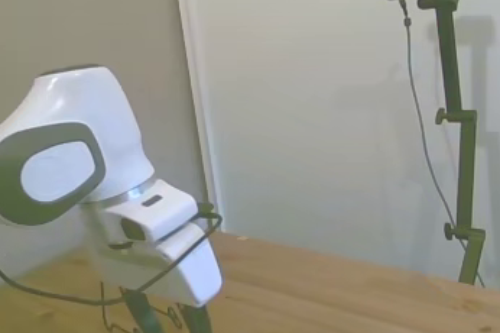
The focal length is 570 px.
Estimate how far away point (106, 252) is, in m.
0.656
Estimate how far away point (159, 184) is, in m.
0.596
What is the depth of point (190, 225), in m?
0.564
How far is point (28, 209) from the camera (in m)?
0.489
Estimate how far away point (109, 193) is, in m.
0.562
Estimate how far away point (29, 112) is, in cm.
51.6
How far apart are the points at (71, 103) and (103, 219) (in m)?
0.121
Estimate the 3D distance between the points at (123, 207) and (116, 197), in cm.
1.3
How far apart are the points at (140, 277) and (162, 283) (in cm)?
3.9
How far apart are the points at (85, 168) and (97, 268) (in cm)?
21.0
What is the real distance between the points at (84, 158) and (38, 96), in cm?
7.5
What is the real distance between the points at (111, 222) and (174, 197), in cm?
6.6
